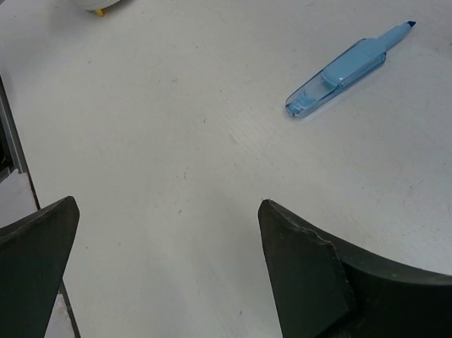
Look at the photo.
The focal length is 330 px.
[request] Quick check: fingertips to the blue pen, along the approach axis, how far?
A) 0.151 metres
B) 0.082 metres
[reply] A
[request] to reach the blue pen do the jaws go right?
A) No
B) Yes
[reply] B
